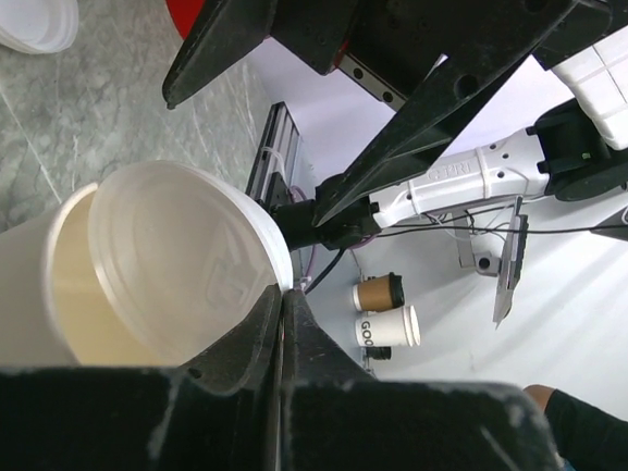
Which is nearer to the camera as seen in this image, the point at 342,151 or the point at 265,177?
the point at 265,177

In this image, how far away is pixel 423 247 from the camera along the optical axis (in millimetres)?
1156

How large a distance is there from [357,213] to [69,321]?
0.397m

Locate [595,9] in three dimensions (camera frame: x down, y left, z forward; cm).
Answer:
(-12.8, -15.9, 24.5)

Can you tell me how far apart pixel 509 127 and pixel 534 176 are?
1.105 ft

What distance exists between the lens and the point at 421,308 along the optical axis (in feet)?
4.305

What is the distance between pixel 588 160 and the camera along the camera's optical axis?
0.434 metres

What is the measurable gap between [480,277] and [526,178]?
814 millimetres

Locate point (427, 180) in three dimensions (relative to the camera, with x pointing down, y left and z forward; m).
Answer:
(-0.065, -0.132, 0.501)

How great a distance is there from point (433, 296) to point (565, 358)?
0.535m

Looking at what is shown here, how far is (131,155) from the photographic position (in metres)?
0.349

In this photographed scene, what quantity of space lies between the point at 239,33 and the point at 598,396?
1764 mm

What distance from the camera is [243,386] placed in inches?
2.55

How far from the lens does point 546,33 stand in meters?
0.148

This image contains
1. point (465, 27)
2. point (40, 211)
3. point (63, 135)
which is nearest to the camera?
point (465, 27)

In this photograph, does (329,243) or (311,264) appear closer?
(329,243)

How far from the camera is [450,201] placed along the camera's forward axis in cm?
49.9

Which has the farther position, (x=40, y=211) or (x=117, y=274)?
(x=40, y=211)

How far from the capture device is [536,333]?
4.411 feet

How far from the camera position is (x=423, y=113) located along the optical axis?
165 millimetres

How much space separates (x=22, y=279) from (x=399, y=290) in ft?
2.858

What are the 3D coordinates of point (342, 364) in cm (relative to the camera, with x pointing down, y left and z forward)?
(2.5, -0.5, 8.2)

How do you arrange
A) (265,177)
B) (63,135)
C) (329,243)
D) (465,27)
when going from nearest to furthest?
(465,27) < (63,135) < (329,243) < (265,177)
